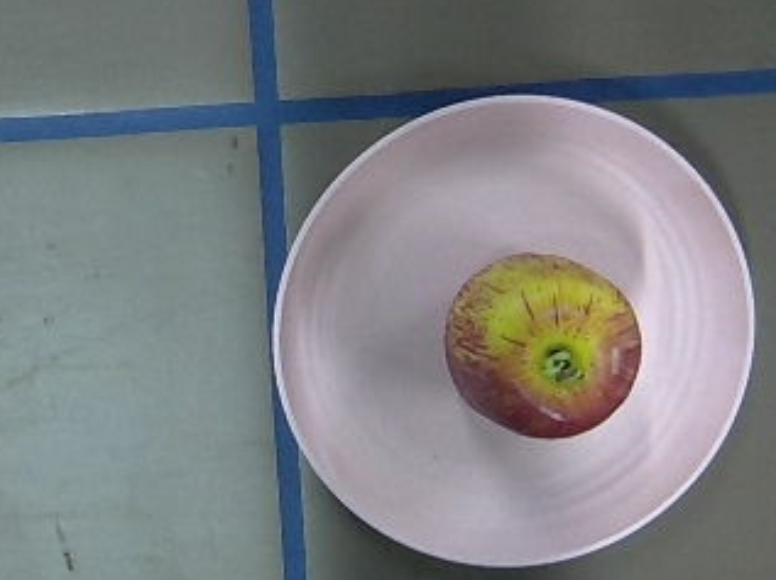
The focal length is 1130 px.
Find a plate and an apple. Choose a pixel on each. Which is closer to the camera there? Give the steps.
Plate: at (478, 182), depth ~ 47.9 cm
Apple: at (542, 341), depth ~ 42.3 cm
Depths: 42.3 < 47.9
Answer: apple
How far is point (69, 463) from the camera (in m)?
0.506
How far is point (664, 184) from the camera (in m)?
0.467
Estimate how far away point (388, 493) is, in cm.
49.2
